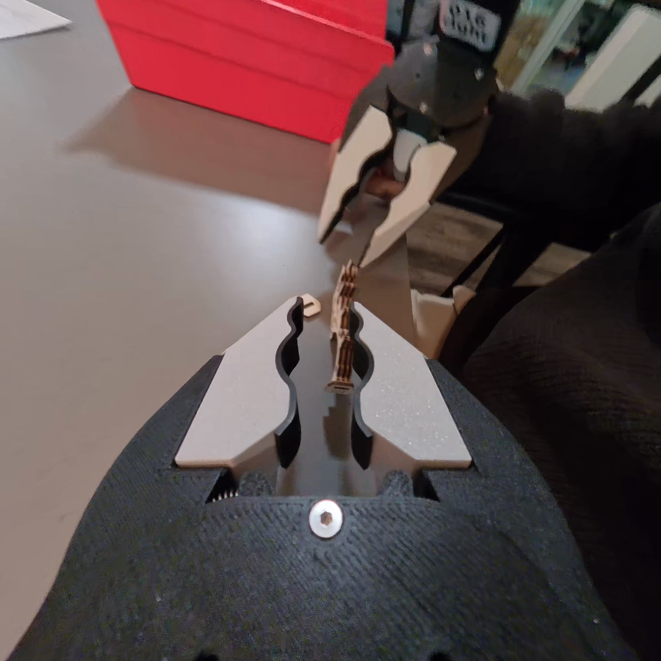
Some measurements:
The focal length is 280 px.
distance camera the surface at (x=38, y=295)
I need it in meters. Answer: about 0.174 meters
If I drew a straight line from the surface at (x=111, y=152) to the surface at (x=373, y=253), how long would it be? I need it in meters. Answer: about 0.258 meters
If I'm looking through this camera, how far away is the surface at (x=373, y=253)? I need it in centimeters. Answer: about 20.5 centimeters
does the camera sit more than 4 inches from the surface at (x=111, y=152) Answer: yes
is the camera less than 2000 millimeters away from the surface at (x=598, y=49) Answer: no
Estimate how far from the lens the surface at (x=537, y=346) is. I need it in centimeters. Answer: about 20.8 centimeters
